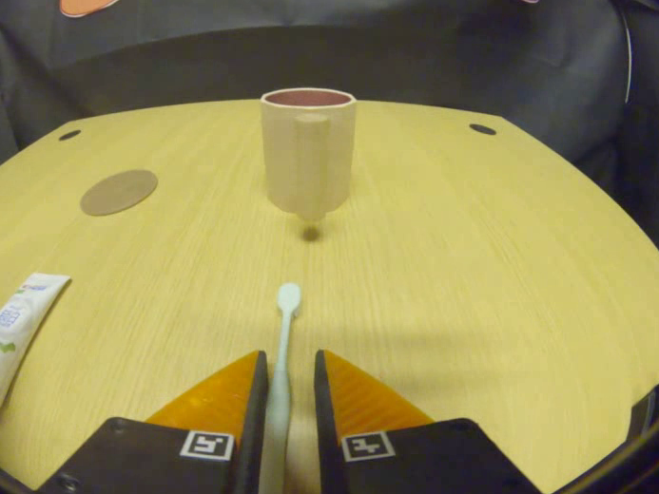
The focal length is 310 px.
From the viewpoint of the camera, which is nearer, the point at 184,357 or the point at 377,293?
the point at 184,357

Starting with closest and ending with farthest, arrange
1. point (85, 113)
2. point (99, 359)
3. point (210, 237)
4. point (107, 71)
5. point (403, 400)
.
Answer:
point (403, 400)
point (99, 359)
point (210, 237)
point (107, 71)
point (85, 113)

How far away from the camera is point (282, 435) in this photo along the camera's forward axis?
12.0 centimetres

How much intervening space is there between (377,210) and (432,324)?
12.9 cm

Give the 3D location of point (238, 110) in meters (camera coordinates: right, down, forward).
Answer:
(-0.159, -0.278, 0.479)

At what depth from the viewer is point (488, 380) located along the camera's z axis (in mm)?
150

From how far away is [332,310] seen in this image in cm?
18.8

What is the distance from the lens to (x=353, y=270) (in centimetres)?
21.4

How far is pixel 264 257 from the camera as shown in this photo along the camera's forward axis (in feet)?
0.713

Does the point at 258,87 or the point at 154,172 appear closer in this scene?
the point at 154,172

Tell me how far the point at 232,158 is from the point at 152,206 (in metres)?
0.123

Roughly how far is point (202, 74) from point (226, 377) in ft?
2.081

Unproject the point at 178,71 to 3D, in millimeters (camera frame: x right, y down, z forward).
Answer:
(-306, -415, 476)

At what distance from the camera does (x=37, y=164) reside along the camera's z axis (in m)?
0.330

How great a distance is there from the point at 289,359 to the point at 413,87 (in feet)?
1.975

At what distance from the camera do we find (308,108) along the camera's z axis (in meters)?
0.180

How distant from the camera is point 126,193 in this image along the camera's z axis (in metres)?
0.269

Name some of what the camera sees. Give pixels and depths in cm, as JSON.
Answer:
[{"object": "toothbrush", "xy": [280, 370], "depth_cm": 14.4}]
